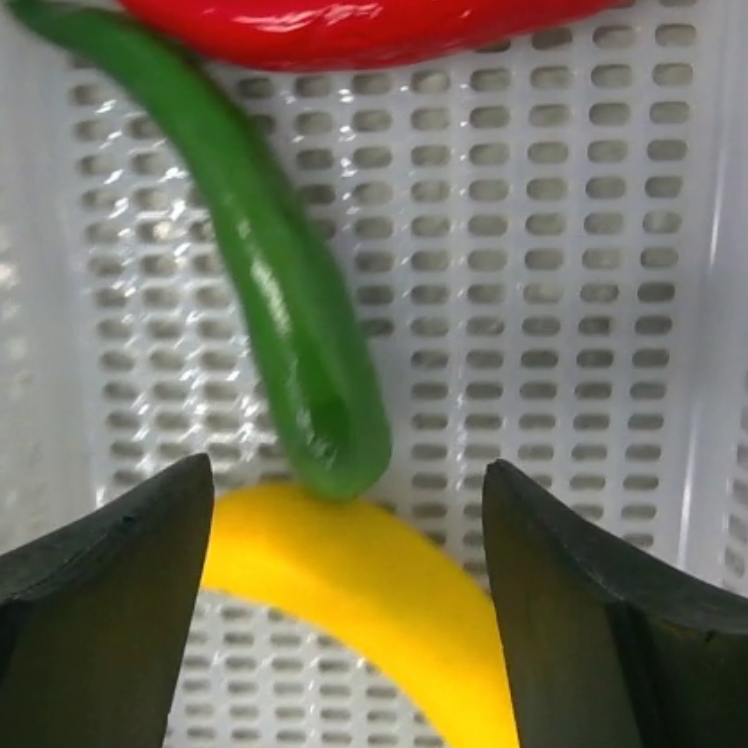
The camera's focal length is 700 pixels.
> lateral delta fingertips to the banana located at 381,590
9 mm right
